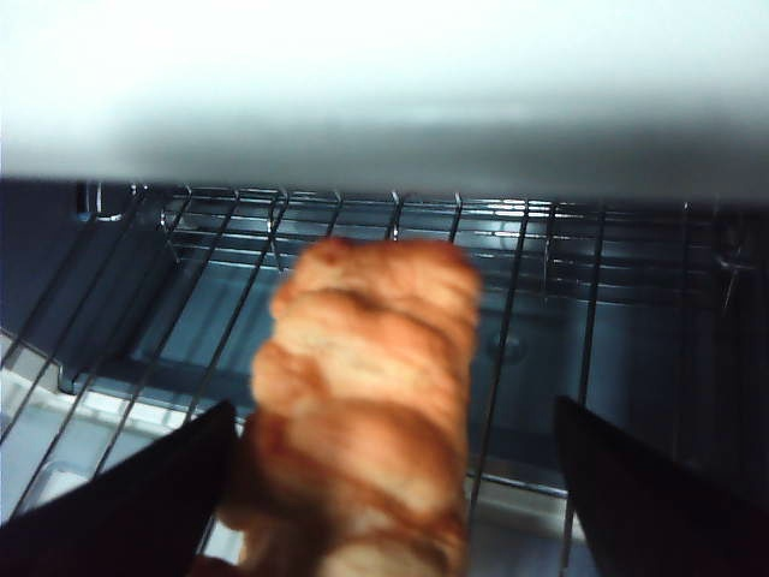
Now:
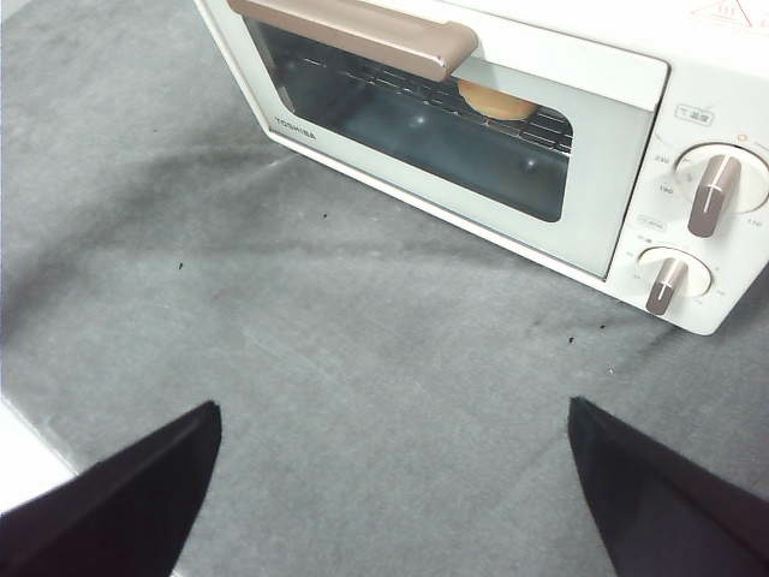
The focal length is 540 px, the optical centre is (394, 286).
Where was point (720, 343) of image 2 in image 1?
out of view
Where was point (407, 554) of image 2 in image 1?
out of view
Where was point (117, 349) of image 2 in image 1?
out of view
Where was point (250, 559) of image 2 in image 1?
out of view
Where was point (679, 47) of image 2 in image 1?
out of view
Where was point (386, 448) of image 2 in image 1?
out of view
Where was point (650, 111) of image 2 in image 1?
out of view
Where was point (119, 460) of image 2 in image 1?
on the gripper
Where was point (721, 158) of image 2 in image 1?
out of view
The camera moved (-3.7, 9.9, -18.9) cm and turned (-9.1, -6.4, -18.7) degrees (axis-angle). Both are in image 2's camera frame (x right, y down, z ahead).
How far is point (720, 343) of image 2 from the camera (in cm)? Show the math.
Same point in image 1: out of view, so can't triangulate
Depth ≈ 34.1 cm
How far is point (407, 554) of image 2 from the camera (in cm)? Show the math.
Same point in image 1: out of view, so can't triangulate
Depth ≈ 31.3 cm
